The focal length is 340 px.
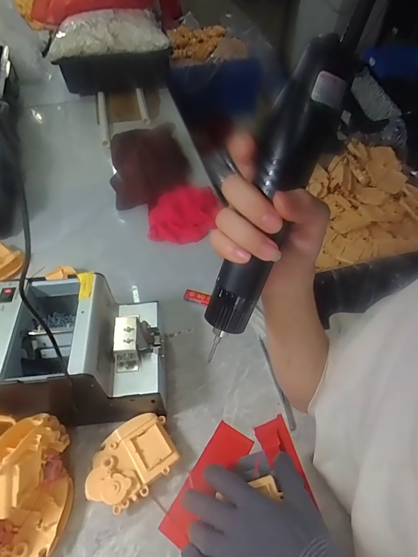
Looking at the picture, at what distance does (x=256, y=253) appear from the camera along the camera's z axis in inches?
8.90

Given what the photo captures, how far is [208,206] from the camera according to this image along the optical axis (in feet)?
2.13

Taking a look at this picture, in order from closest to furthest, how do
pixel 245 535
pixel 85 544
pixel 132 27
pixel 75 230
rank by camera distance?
1. pixel 245 535
2. pixel 85 544
3. pixel 75 230
4. pixel 132 27

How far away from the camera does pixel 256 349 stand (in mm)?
488

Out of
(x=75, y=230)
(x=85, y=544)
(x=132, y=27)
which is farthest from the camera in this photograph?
(x=132, y=27)

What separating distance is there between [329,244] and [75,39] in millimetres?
809

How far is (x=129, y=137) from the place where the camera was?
70.7 cm

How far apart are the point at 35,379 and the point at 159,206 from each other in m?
0.40

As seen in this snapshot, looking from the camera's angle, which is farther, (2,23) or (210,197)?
(2,23)

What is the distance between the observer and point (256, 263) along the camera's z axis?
0.752 ft

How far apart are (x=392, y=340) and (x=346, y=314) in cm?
9.9

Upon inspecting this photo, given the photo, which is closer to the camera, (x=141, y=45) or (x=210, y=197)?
(x=210, y=197)

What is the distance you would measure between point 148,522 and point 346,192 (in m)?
0.78

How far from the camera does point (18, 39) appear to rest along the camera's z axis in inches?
37.73

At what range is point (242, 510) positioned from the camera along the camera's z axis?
301 mm

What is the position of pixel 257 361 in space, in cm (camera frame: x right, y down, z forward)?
(6.9, 11.7, 47.8)

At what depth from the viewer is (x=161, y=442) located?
38.4 cm

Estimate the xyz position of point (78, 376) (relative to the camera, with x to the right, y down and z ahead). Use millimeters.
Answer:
(-121, 91, 314)

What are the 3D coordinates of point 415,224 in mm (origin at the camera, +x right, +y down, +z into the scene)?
(453, -119, 745)

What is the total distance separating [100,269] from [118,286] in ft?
0.15

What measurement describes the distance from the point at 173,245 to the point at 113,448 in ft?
1.14

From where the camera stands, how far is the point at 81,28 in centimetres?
85.3

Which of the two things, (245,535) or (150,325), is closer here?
(245,535)
